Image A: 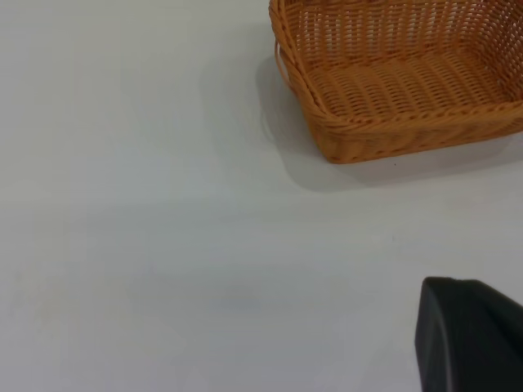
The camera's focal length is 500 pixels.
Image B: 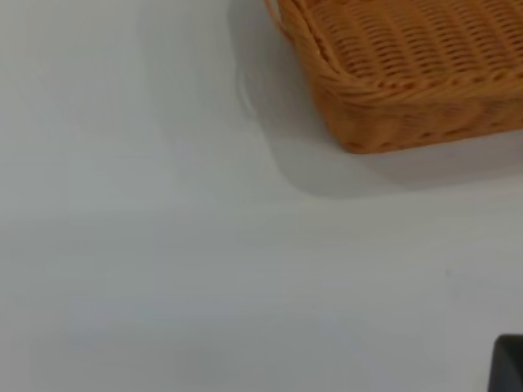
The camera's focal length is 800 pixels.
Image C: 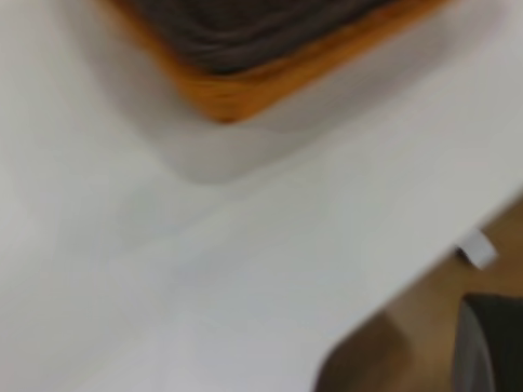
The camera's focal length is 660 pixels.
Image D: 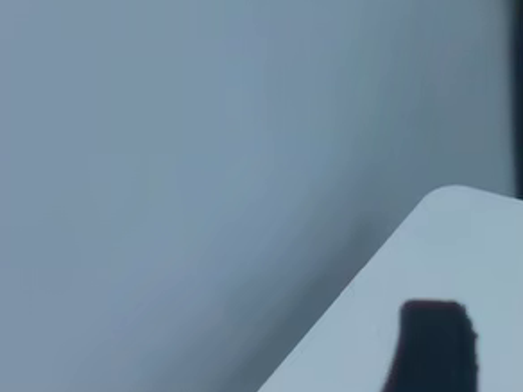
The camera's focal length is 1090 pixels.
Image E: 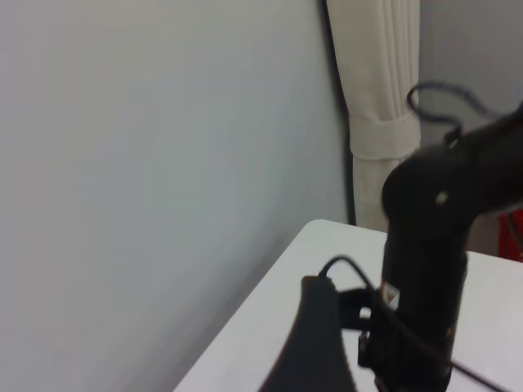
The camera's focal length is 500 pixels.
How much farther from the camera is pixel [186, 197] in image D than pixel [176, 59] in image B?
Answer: 269 millimetres
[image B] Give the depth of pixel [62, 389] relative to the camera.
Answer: 387 millimetres
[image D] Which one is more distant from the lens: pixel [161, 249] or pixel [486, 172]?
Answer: pixel [486, 172]
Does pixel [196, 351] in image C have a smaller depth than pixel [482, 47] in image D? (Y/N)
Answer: Y
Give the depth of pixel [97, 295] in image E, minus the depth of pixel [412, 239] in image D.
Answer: -216 millimetres
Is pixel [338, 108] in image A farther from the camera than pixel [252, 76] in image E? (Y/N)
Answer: N
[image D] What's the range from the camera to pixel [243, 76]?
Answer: 771 millimetres
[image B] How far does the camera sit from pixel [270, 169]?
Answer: 455 millimetres
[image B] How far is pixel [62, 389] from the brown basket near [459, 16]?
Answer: 363 millimetres
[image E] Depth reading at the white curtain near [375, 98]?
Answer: 950 millimetres
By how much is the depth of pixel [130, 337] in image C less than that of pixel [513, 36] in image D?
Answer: 695 millimetres
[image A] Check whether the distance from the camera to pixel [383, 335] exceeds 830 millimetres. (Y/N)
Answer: N
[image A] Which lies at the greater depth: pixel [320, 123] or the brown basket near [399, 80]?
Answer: the brown basket near [399, 80]
